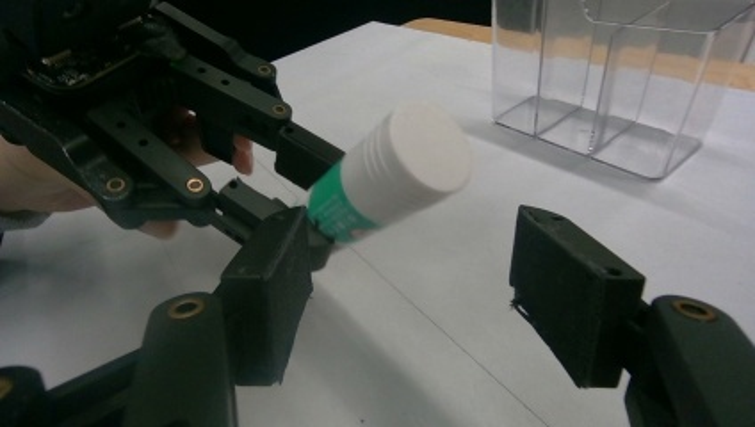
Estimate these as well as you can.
Set the gripper width for the small white-capped green-labelled bottle at 397,173: how wide is it?
[A] 0.9 in
[B] 1.6 in
Answer: [A]
Tell me the distance between the camera and the small white-capped green-labelled bottle at 397,173.
[A] 3.9 in
[B] 2.3 in
Answer: [A]
